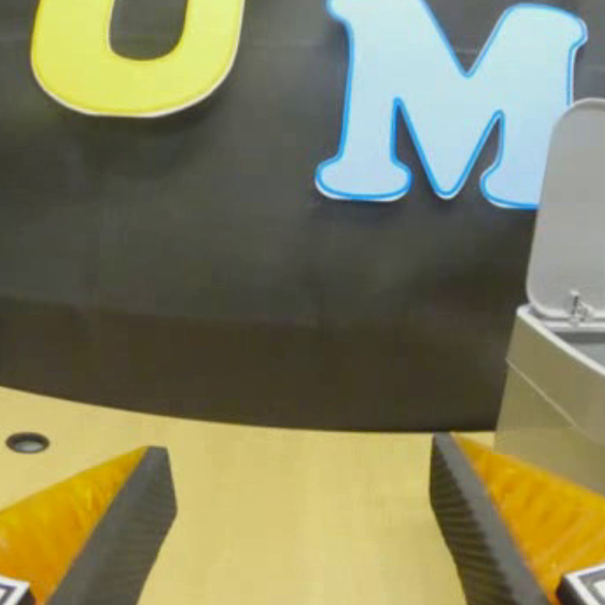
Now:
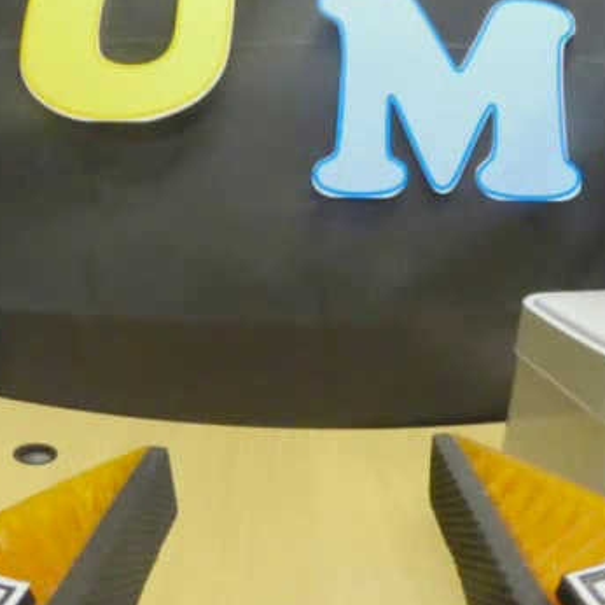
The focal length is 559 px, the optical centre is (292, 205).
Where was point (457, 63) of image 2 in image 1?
[465, 69]
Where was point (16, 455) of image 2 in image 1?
[9, 443]
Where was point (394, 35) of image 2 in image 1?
[403, 39]
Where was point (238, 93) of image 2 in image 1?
[245, 92]
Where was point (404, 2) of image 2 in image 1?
[415, 5]
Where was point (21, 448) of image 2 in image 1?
[14, 436]
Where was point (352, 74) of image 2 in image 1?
[359, 76]
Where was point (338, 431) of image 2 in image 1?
[331, 432]
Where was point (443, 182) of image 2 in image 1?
[446, 188]
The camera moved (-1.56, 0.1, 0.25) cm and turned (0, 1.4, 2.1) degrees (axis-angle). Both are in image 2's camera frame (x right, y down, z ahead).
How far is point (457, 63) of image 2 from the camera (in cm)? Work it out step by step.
Match in image 1: (465, 69)
Lens distortion: too large to triangulate
Depth by eye ≈ 78.1 cm
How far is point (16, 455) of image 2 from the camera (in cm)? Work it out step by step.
Match in image 1: (9, 443)
Lens distortion: too large to triangulate
Depth by eye ≈ 60.2 cm
